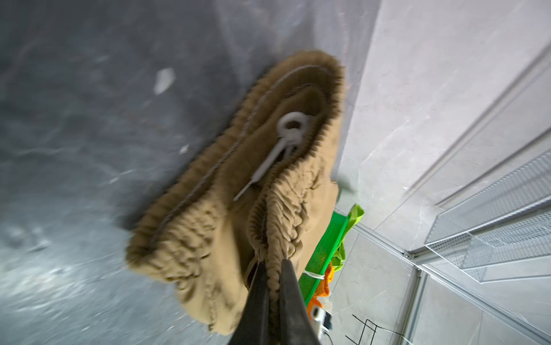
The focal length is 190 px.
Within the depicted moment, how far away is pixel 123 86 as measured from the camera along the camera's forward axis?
0.232 feet

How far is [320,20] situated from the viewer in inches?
6.52

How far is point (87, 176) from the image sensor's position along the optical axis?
0.07 m

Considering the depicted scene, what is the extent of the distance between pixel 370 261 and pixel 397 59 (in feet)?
2.80

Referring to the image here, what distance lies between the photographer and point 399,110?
0.41m

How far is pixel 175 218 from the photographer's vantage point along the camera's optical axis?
4.08 inches

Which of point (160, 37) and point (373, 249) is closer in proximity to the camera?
point (160, 37)

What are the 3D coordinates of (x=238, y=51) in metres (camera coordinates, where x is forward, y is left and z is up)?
(0.107, 0.020, 0.059)

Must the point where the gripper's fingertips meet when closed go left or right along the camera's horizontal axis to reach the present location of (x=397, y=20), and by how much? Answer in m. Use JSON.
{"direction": "right", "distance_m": 0.193}

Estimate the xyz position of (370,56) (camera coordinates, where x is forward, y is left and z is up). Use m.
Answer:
(0.354, -0.175, 0.185)

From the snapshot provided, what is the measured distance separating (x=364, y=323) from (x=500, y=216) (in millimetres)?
640

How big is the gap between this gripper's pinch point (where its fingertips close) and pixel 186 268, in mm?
50

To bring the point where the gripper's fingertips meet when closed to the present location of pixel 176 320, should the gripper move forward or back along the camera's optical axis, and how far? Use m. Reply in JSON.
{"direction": "forward", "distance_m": 0.078}

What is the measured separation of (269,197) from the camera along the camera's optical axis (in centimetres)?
10.4

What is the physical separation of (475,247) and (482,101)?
14.18 inches

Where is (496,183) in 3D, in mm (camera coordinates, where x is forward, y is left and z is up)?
(390, -447, -36)

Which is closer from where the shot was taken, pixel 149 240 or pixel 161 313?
pixel 149 240

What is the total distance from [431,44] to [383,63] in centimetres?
7.3

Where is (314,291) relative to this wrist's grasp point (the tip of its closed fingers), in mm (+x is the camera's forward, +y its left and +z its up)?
(509, -125, -320)

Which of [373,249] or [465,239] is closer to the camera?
[465,239]

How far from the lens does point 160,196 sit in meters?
0.10

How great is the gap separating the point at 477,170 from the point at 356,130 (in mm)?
258

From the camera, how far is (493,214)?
447mm

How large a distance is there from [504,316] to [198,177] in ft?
4.05

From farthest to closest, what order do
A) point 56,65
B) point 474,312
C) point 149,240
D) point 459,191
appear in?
1. point 474,312
2. point 459,191
3. point 149,240
4. point 56,65

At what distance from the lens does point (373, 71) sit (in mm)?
380

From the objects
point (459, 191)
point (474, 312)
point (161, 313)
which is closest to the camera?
point (161, 313)
